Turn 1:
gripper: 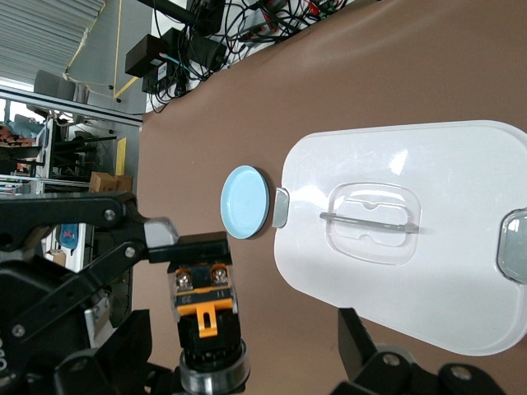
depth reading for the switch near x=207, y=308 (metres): 0.14
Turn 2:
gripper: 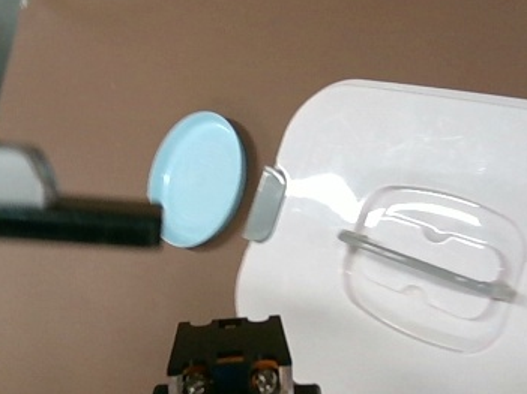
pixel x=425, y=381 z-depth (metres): 0.37
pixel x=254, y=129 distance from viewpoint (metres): 0.74
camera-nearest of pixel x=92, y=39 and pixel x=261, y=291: pixel x=261, y=291
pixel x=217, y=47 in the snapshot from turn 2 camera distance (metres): 0.83
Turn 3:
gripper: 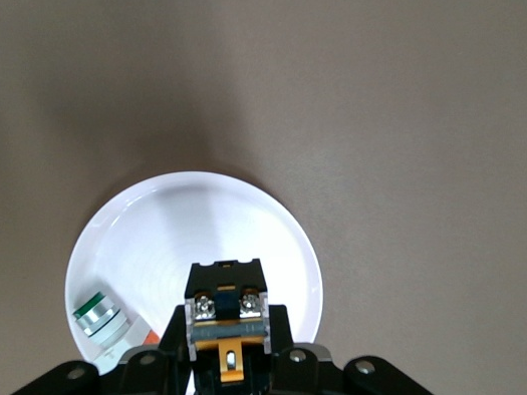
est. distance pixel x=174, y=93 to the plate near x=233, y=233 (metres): 0.11
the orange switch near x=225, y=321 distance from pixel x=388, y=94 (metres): 0.22
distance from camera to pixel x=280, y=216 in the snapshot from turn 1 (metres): 0.51
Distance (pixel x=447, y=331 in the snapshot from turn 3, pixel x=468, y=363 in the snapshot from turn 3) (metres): 0.03
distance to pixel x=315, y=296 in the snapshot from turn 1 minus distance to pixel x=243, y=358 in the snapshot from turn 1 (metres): 0.31
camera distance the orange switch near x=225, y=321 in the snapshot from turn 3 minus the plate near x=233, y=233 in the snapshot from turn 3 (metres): -0.15
